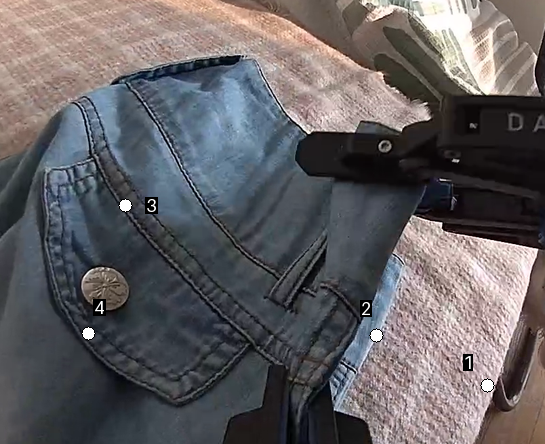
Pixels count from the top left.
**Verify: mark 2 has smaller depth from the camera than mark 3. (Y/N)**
N

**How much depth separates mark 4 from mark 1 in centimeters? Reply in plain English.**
The depth gap between mark 4 and the farther mark 1 is 7.3 cm.

